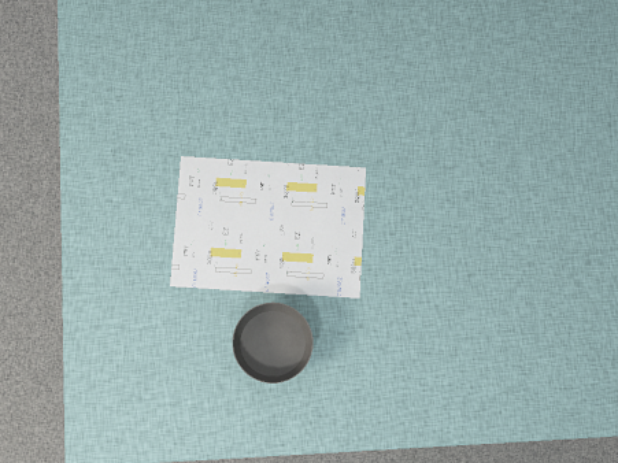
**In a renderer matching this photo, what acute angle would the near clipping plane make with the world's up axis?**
~79 deg.

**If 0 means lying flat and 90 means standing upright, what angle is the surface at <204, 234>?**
~0 deg.

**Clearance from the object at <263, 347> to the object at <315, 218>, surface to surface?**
~0.029 m.

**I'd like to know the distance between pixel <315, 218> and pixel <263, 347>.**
~0.219 m.

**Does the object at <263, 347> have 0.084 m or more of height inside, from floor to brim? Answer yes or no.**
No.

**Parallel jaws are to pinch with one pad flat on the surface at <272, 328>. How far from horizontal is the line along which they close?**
~90 deg.

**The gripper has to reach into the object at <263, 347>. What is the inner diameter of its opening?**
~0.116 m.

